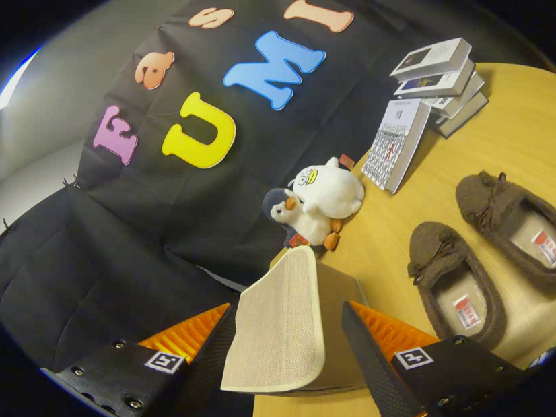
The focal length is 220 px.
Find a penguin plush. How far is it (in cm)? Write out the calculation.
Pixel: (307, 223)
Endpoints: (262, 203), (335, 246)
Apparent size = √((335 − 262)² + (246 − 203)²) = 85 px
True size ≈ 23.7 cm
Distance = focal length × true size / apparent size = 220 × 23.7 / 85 = 61.3 cm
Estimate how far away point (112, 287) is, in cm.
72.3
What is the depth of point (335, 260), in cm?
57.1
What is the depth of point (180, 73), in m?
0.67
